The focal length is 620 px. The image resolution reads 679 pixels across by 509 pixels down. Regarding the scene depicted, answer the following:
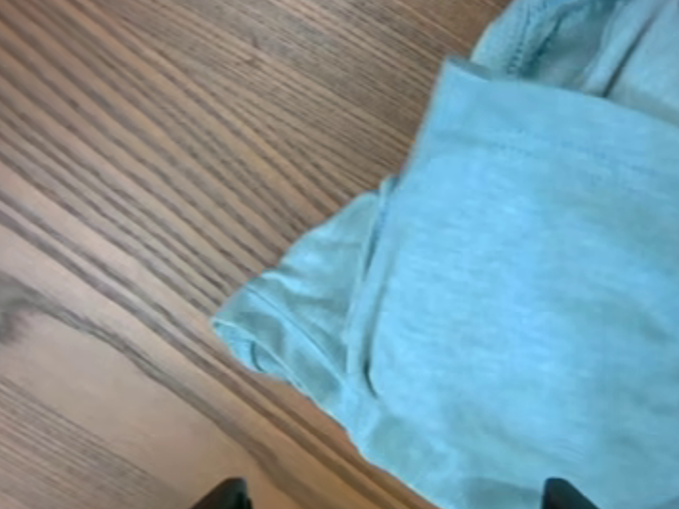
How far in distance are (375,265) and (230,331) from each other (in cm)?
6.5

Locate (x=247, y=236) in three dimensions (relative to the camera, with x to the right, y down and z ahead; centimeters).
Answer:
(-3.3, -0.6, 23.4)

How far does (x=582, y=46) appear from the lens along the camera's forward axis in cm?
18.9

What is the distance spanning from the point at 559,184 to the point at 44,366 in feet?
0.70

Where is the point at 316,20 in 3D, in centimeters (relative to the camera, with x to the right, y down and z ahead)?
(-0.7, -7.8, 21.4)

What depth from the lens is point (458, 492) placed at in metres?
0.23

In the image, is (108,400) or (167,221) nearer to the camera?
(167,221)

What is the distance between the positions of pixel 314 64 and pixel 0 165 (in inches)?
5.01

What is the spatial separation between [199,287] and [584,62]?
0.514 feet

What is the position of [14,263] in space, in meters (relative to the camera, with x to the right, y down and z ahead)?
(-0.127, 0.004, 0.257)

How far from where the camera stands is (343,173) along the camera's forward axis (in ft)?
0.73

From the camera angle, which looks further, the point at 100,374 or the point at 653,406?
the point at 100,374

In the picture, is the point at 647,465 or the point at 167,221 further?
the point at 167,221

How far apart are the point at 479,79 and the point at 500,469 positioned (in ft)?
0.44

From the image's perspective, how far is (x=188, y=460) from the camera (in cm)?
25.9

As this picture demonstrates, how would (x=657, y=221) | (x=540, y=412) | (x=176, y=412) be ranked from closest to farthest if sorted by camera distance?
1. (x=657, y=221)
2. (x=540, y=412)
3. (x=176, y=412)

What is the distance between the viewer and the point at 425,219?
0.20 m

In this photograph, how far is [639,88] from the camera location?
18.2cm

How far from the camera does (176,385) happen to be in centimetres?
25.3

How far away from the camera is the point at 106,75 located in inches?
9.19

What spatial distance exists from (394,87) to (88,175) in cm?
11.9

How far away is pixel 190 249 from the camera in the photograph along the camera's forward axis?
0.24 meters

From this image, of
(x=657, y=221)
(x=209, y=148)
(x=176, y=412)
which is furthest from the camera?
(x=176, y=412)
